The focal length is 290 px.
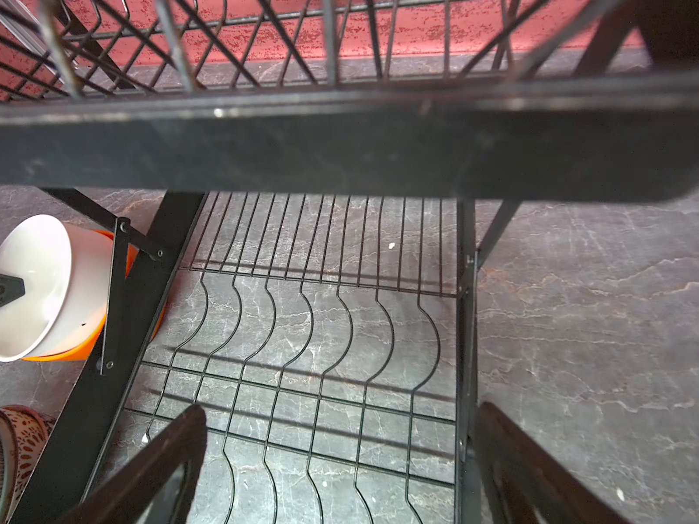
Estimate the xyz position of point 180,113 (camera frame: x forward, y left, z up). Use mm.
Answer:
(42, 25, 20)

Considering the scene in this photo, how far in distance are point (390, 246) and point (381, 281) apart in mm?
37

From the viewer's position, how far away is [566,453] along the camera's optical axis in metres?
0.222

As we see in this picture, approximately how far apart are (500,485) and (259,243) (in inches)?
10.32

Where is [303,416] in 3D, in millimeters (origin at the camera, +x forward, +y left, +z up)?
(233, 37, -114)

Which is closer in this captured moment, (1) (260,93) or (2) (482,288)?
(1) (260,93)

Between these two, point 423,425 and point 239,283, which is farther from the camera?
point 239,283

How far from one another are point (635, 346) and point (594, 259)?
0.071 metres

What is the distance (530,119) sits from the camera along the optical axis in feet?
0.114

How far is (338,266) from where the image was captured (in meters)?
0.277

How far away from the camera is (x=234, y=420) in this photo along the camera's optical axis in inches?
9.49

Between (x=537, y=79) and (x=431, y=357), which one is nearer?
(x=537, y=79)

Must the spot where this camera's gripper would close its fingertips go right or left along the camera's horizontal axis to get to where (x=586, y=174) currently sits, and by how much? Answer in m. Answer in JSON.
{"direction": "right", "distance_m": 0.035}

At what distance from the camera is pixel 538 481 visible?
7.0 cm

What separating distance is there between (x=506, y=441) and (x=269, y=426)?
0.650 feet

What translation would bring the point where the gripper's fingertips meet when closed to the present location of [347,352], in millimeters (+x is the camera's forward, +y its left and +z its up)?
(150, -2, -20)

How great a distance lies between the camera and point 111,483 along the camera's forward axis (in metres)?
0.062

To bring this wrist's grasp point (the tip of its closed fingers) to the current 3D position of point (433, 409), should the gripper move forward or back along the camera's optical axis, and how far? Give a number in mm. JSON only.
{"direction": "forward", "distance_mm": 127}

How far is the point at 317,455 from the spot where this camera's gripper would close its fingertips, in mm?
146

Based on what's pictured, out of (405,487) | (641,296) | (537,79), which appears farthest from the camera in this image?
(641,296)

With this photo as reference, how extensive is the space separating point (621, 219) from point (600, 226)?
0.064 feet

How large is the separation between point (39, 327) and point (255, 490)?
226 millimetres

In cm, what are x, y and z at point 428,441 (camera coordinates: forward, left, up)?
(21.5, -5.6, -12.0)

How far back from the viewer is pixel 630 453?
218 mm

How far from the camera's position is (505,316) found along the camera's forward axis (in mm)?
264

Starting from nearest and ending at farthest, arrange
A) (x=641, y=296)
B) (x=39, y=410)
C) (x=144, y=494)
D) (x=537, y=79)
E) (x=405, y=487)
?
(x=537, y=79)
(x=144, y=494)
(x=405, y=487)
(x=641, y=296)
(x=39, y=410)

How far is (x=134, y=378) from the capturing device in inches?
9.98
